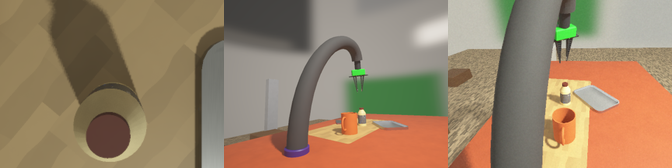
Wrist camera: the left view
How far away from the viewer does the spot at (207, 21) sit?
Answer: I'd estimate 14.4 inches.
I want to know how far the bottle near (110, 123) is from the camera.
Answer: I'd estimate 9.9 inches.
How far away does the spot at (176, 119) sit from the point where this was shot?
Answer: Around 14.7 inches.
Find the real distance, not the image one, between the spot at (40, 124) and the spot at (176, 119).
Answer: Straight line: 5.3 inches.
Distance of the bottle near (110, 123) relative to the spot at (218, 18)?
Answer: Looks like 7.1 inches.
